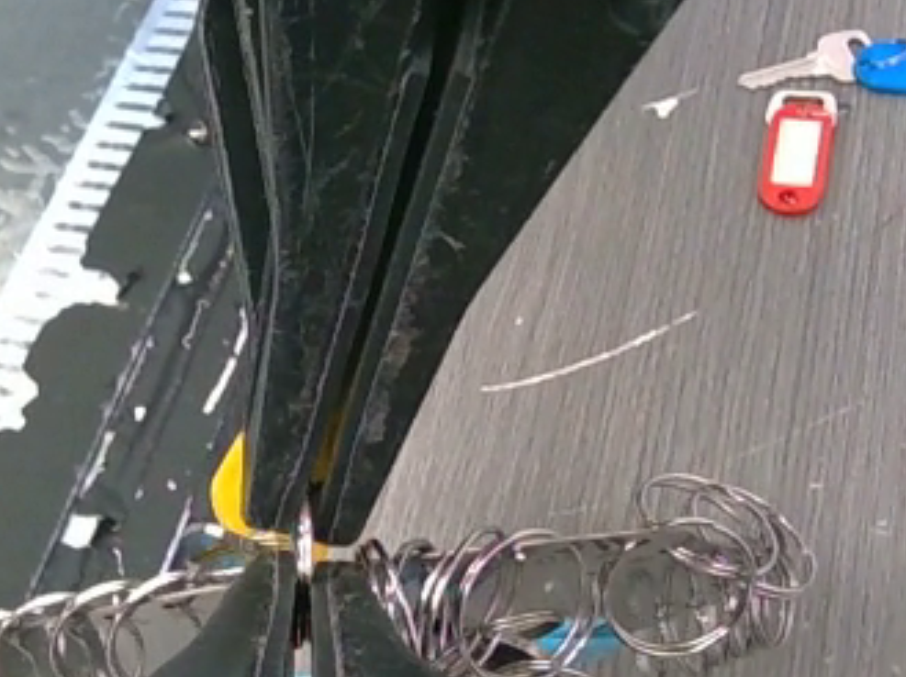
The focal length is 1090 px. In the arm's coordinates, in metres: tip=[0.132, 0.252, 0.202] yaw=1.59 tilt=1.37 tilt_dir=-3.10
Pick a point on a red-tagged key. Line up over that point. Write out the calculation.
Red-tagged key: at (802, 116)
Going straight down, the gripper lands at: (302, 582)
Offset right in the image ≈ 0.165 m
Offset up in the image ≈ 0.245 m
Image right, in the arm's axes = (cos(yaw), sin(yaw)) = (cos(1.59), sin(1.59)) = (-0.019, 1.000)
Image up, in the arm's axes = (-sin(yaw), cos(yaw)) = (-1.000, -0.019)
Move = offset right × image right + offset up × image up = 0.165 × (-0.019, 1.000) + 0.245 × (-1.000, -0.019) = (-0.248, 0.160) m
Goal = tip + move = (0.132, 0.252) + (-0.248, 0.160) = (-0.116, 0.412) m
Distance to move = √((-0.248)² + 0.160²) = 0.295 m
Lined up before the move (within 0.02 m)? 0.295 ≥ 0.02, so no
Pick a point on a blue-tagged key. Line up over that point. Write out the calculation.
Blue-tagged key: at (893, 67)
Going straight down, the gripper lands at: (302, 582)
Offset right in the image ≈ 0.203 m
Offset up in the image ≈ 0.267 m
Image right, in the arm's axes = (cos(yaw), sin(yaw)) = (cos(1.59), sin(1.59)) = (-0.019, 1.000)
Image up, in the arm's axes = (-sin(yaw), cos(yaw)) = (-1.000, -0.019)
Move = offset right × image right + offset up × image up = 0.203 × (-0.019, 1.000) + 0.267 × (-1.000, -0.019) = (-0.271, 0.198) m
Goal = tip + move = (0.132, 0.252) + (-0.271, 0.198) = (-0.139, 0.450) m
Distance to move = √((-0.271)² + 0.198²) = 0.336 m
Lined up before the move (within 0.02 m)? 0.336 ≥ 0.02, so no
